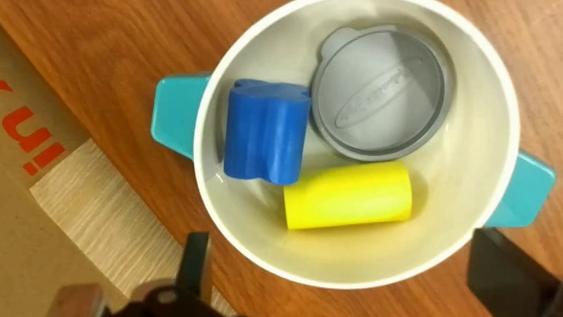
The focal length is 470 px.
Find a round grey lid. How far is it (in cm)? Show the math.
Position in the image: (381, 88)
Endpoints: (380, 26), (386, 159)
Span in pixels = sqrt((386 - 380)^2 + (159 - 26)^2) = 133 px
True span: about 6.4 cm
Distance = focal length * true span / span in pixels = 470 * 6.4 / 133 = 22.6 cm
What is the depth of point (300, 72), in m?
0.233
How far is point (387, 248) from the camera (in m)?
0.225
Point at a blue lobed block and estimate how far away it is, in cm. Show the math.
Position in the image: (269, 106)
Endpoints: (226, 125), (304, 137)
Span in pixels = sqrt((304 - 226)^2 + (137 - 125)^2) = 79 px
True span: about 3.5 cm
Distance = focal length * true span / span in pixels = 470 * 3.5 / 79 = 20.8 cm
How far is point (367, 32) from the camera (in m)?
0.219
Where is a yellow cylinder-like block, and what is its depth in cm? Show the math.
Position in the image: (356, 194)
Endpoints: (285, 200), (410, 189)
Span in pixels = sqrt((410 - 285)^2 + (200 - 189)^2) = 125 px
True span: about 6.0 cm
Distance = focal length * true span / span in pixels = 470 * 6.0 / 125 = 22.6 cm
